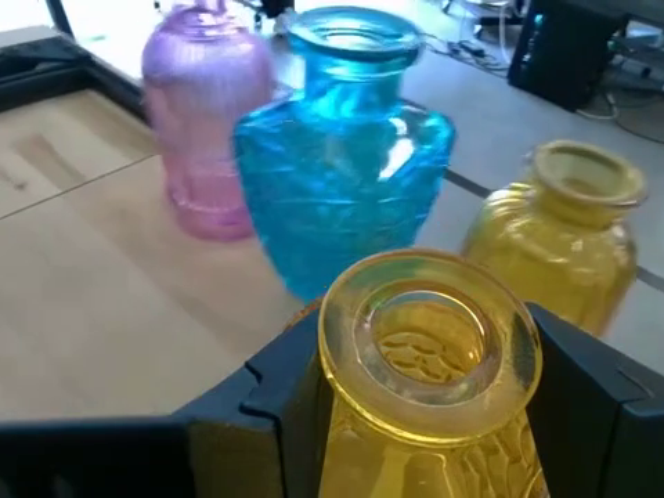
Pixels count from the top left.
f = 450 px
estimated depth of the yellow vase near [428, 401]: 8.1 cm
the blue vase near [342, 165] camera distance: 15.9 cm
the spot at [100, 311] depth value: 22.3 cm
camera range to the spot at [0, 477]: 3.9 cm
